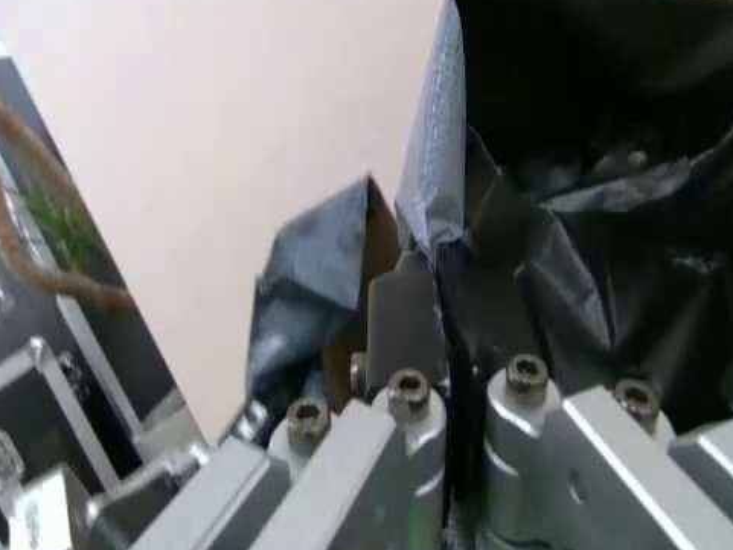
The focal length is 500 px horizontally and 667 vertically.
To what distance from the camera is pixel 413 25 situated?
478mm

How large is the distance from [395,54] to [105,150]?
0.438m

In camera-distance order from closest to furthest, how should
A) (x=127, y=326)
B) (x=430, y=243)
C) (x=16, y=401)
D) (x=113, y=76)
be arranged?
1. (x=430, y=243)
2. (x=113, y=76)
3. (x=16, y=401)
4. (x=127, y=326)

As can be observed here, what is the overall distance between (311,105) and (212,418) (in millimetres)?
411

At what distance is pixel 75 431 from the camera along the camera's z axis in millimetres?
1043

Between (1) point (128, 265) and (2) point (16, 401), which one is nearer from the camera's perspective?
(1) point (128, 265)

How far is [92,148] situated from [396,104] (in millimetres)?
460

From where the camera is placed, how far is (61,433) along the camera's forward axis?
102.7 cm

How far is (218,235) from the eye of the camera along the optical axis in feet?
2.141

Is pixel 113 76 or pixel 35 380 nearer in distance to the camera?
pixel 113 76

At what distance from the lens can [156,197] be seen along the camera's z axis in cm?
67.8

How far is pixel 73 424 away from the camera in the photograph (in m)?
1.043

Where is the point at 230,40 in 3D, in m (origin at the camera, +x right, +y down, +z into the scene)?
(-0.156, -0.201, 0.562)

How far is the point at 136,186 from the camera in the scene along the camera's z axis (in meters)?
0.687

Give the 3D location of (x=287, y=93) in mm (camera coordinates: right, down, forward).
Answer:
(-90, -153, 554)

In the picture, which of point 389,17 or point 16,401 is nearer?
point 389,17

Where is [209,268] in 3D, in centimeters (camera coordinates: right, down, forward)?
(-21.4, -0.7, 67.7)

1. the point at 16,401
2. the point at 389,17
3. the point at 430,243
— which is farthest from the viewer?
the point at 16,401

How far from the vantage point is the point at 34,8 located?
0.659 m

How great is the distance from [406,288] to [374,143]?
1.411 feet

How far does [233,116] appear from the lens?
1.936 ft

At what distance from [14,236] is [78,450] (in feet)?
1.204

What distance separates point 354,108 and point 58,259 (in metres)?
0.969
